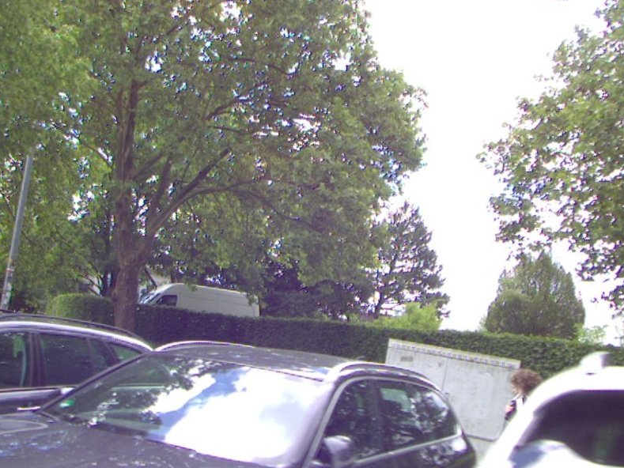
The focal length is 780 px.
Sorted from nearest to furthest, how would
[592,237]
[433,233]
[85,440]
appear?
[85,440], [592,237], [433,233]

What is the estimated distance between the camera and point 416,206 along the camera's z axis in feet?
172

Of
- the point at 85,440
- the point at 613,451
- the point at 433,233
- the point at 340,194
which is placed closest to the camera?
the point at 613,451

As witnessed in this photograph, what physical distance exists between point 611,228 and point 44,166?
1844 cm

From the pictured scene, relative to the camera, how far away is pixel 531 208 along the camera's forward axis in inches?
673

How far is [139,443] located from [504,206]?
1484cm

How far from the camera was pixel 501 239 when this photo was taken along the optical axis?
17.3 m

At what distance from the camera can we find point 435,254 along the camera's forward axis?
167ft

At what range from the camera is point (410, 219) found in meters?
52.8

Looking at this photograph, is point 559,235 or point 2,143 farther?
point 559,235

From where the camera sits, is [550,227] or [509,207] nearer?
[550,227]

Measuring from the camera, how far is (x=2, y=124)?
791 cm

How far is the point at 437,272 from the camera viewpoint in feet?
175

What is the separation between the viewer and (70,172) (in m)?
32.4

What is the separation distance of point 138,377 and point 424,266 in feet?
168

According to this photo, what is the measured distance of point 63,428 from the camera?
148 inches

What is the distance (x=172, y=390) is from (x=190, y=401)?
0.25 meters

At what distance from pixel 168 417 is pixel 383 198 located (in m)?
14.1

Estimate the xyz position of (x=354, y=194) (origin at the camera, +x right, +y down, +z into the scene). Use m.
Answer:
(0.86, -0.75, 16.63)

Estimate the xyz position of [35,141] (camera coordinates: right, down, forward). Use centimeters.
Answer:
(-342, -109, 966)

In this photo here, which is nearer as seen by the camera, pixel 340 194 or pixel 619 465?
pixel 619 465

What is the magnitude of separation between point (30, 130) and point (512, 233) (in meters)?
11.8

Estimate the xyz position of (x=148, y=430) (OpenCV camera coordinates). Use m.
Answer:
(-1.04, 1.20, 4.78)
